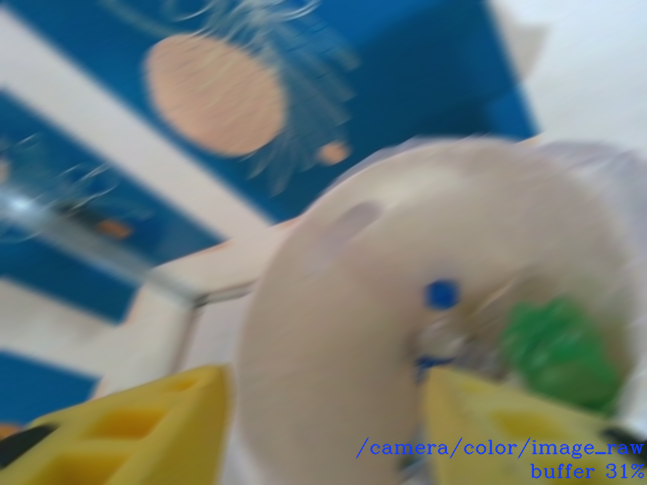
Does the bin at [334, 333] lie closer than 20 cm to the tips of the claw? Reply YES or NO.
NO

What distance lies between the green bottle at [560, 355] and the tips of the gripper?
The green bottle at [560, 355] lies roughly 21.4 cm from the fingertips.

